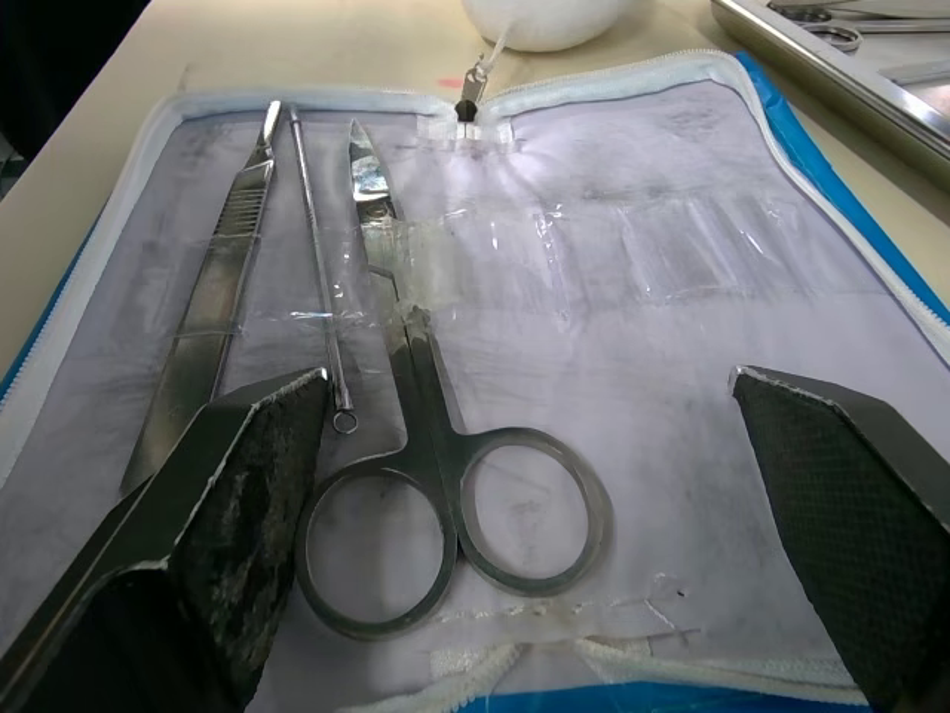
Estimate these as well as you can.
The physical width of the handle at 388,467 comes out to 2.4 centimetres.
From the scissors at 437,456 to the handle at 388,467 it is 0.8 centimetres.
